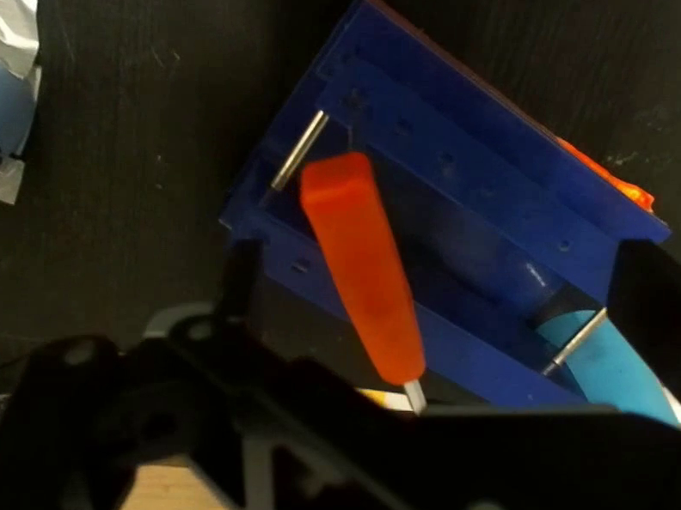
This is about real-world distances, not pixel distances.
- How distant is pixel [160, 238] from pixel [291, 324]? Reply in plain English.
- The distance is about 8.9 cm.
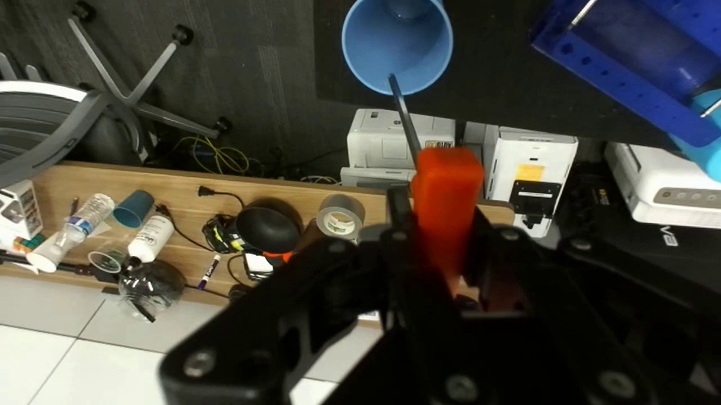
- How distant is the orange-handled metal stick located at [442, 185] from pixel [218, 364]? Reply in plain English.
- The distance is about 8.3 cm.
